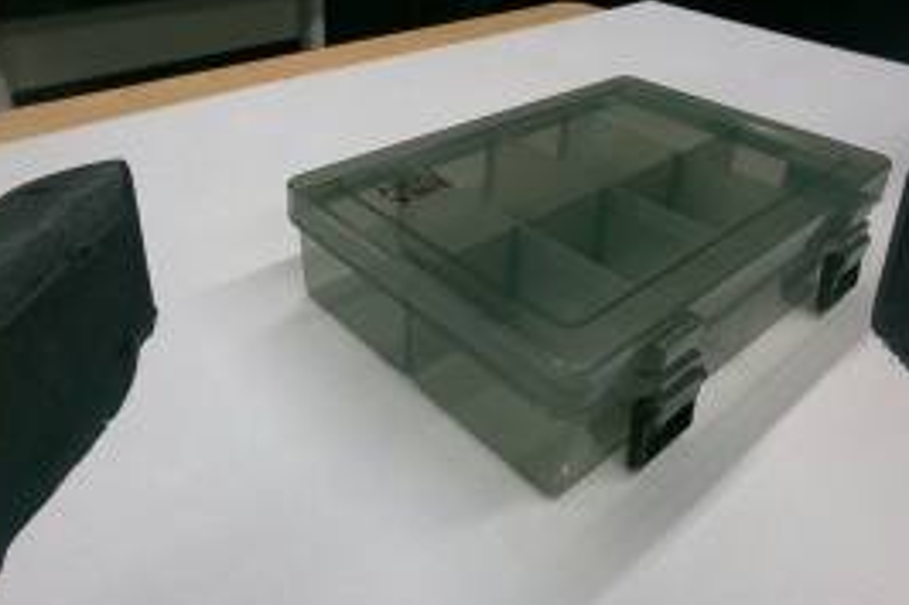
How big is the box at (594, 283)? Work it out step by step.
Physical span ~ 19.5 cm
Endpoints: (376, 350), (876, 197)
Span in pixels = sqrt((876 - 376)**2 + (350 - 197)**2) = 523 px
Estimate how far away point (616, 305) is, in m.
0.201
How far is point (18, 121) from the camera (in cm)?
44.8
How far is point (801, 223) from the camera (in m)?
0.249
